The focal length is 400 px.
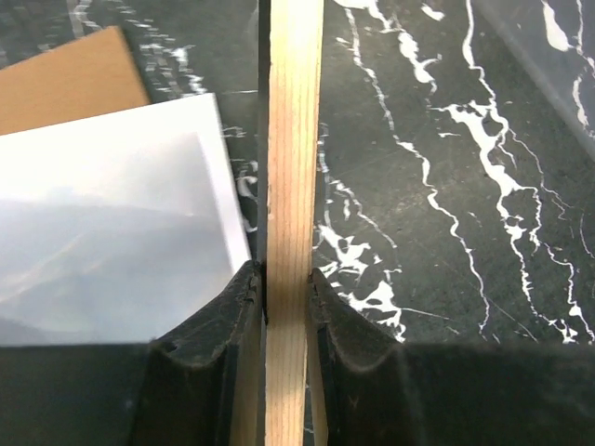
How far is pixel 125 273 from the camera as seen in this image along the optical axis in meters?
0.249

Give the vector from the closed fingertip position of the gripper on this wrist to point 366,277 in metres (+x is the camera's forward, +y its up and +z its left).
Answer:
(0.101, -0.015, -0.048)

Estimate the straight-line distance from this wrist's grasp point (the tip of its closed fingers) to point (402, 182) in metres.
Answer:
0.114

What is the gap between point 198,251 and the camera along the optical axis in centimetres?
24.3

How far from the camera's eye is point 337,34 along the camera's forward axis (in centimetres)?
21.2

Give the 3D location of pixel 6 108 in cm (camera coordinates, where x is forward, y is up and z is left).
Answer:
(22.2, 6.5, 16.4)

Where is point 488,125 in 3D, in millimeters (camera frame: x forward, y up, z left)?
(223, 54, -105)

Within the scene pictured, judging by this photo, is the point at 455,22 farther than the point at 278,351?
Yes

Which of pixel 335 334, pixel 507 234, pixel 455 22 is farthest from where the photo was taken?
pixel 507 234

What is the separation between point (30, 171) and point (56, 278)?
0.068 meters

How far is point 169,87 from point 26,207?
115 mm

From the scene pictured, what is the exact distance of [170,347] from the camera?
75 mm

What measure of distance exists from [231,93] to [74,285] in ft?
0.513

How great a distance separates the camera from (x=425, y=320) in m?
0.258

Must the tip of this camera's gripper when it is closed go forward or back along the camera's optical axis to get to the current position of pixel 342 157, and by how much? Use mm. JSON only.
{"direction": "forward", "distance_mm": 81}

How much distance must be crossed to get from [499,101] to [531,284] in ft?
0.374

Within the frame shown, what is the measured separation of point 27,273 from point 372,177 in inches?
8.80

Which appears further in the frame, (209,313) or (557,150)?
(557,150)

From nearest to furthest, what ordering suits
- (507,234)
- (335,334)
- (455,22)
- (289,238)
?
(335,334)
(289,238)
(455,22)
(507,234)

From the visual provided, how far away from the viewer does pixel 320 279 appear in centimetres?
12.8

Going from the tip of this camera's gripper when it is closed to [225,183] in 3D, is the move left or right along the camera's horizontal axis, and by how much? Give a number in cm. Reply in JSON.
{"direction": "left", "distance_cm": 3.6}

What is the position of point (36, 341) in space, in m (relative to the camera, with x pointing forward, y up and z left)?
(0.265, -0.080, 0.176)

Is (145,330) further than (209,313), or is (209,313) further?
(145,330)

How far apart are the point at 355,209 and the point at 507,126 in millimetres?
94

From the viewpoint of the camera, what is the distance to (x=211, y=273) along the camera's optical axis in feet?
0.810

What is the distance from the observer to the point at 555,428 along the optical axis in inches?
1.16

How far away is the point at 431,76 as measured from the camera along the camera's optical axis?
8.53 inches
